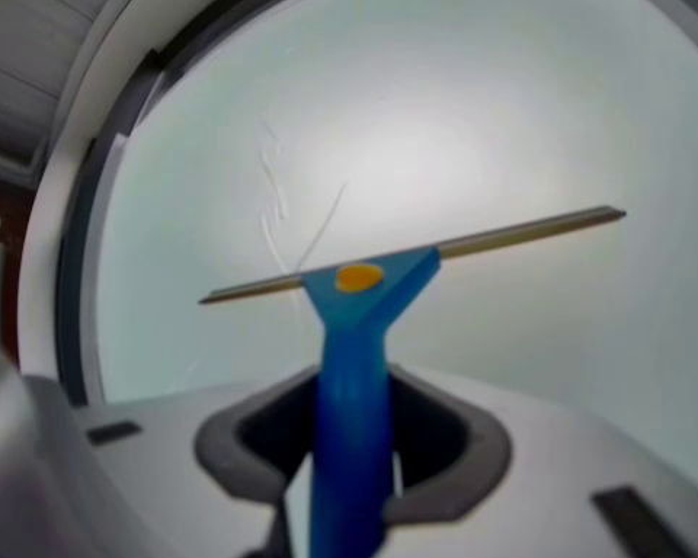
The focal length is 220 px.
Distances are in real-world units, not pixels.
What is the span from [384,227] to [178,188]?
33.3 centimetres

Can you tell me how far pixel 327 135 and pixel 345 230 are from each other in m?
0.098

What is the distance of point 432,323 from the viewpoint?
0.137 meters

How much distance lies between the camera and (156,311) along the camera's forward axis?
0.266 m

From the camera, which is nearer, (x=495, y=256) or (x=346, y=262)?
(x=495, y=256)

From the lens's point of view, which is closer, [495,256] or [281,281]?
[495,256]

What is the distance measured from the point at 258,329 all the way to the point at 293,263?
0.069m

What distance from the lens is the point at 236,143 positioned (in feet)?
0.748

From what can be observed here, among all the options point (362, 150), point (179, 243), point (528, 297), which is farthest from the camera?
point (179, 243)

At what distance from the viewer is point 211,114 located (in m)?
0.268

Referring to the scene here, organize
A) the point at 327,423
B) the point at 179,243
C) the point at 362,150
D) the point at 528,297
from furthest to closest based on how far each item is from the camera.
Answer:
1. the point at 179,243
2. the point at 362,150
3. the point at 528,297
4. the point at 327,423

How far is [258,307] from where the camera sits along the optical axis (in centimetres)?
19.0

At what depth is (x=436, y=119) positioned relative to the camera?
143mm

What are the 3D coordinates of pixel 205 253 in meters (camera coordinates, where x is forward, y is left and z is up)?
(0.226, 0.166, 0.027)

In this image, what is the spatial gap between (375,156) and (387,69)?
0.367ft

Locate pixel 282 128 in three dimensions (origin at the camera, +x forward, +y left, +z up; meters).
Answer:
(0.200, 0.073, 0.162)

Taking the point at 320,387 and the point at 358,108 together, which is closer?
the point at 320,387

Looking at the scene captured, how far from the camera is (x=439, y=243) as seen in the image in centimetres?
13.8

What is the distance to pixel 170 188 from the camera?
0.930 ft

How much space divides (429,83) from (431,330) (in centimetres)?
21.0

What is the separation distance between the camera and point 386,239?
0.500 ft

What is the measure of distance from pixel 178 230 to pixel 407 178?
305mm

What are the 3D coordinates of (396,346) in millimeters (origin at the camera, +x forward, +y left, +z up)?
(145, -32, -46)
